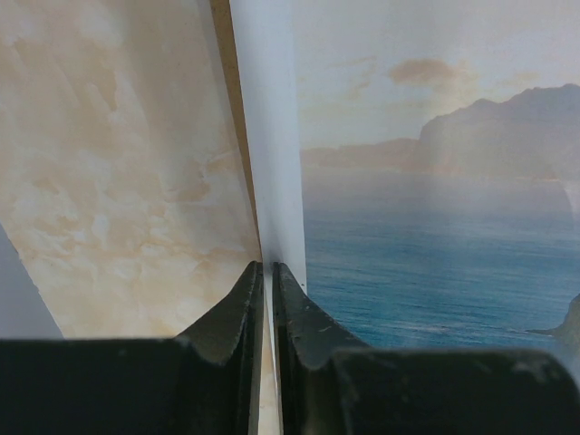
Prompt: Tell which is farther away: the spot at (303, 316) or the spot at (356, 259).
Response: The spot at (356, 259).

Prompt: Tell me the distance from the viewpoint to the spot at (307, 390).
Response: 0.048 meters.

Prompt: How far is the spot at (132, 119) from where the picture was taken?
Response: 0.134 meters.

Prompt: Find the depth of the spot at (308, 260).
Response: 0.147 meters.

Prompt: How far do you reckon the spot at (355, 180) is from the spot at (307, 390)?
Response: 0.089 meters.

